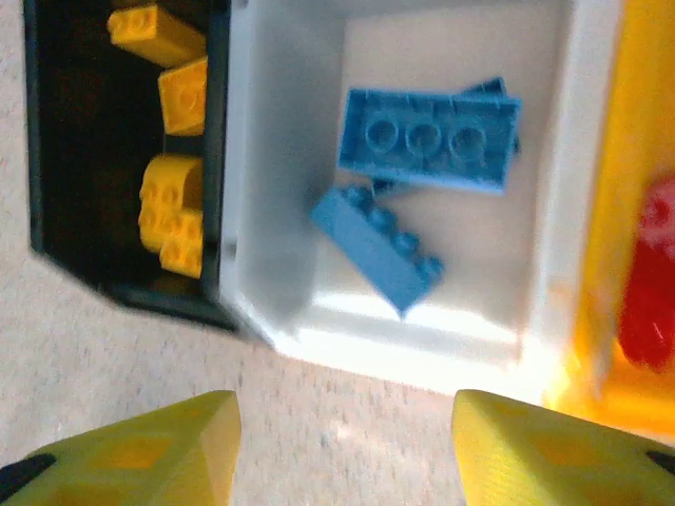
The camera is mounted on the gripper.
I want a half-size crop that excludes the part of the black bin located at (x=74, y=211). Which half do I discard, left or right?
Left

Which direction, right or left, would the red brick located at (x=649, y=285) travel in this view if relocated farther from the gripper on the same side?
Right

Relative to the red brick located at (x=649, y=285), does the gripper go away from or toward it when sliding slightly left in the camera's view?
Away from

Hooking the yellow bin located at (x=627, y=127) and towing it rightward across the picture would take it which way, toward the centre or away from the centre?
Away from the centre

